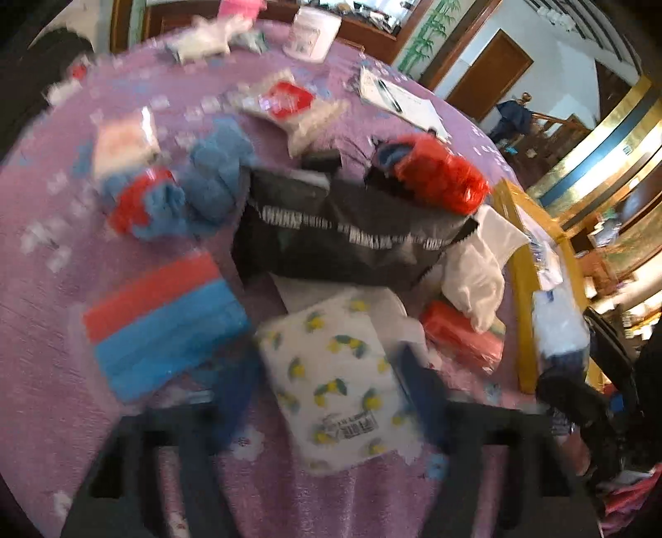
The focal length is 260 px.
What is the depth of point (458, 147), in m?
0.39
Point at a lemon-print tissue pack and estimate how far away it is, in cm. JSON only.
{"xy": [334, 383], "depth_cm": 9.7}
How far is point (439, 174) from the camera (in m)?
0.12
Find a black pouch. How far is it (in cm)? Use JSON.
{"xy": [302, 226], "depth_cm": 10.6}
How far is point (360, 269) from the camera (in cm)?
12.2
